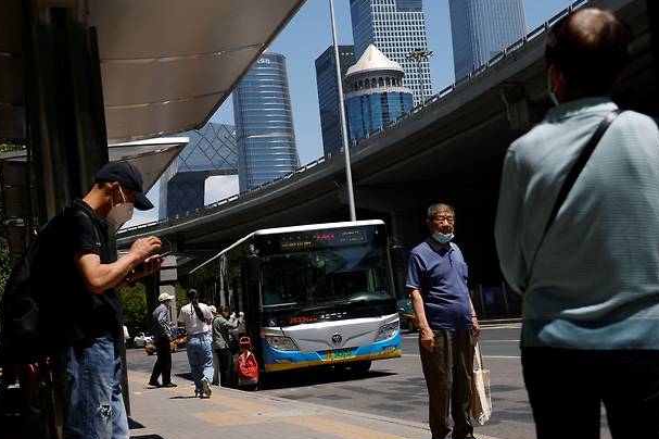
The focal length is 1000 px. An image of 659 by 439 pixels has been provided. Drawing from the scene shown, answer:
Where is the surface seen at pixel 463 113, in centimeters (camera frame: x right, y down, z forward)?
(520, -412, 3911)

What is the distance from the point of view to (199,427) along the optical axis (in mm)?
10848

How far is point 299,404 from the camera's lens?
1335 centimetres

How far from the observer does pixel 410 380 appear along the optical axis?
17.1 m

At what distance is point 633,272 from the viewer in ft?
8.86

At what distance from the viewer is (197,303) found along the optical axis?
17.1 m

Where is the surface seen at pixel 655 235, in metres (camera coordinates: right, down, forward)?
(0.88, 0.04, 2.73)

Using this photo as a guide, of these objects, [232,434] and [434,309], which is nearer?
[434,309]

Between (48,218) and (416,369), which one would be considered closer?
(48,218)

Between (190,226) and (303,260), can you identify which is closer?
(303,260)

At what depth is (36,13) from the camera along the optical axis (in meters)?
7.87

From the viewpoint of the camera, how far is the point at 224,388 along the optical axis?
19.2 meters

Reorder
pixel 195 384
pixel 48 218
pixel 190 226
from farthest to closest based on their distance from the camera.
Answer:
pixel 190 226, pixel 195 384, pixel 48 218

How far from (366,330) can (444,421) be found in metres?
10.7

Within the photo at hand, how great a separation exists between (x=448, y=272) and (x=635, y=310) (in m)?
5.41

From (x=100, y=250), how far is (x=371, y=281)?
14.8 meters

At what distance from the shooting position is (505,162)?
2943 mm

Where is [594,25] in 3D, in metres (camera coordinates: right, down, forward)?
(0.75, -0.55, 2.83)

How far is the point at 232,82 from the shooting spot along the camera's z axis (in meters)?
11.9

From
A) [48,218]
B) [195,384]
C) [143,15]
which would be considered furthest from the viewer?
[195,384]

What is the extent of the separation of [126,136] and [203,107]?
1658 mm

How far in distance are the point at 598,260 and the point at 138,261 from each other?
7.74ft

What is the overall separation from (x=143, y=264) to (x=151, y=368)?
1241 inches
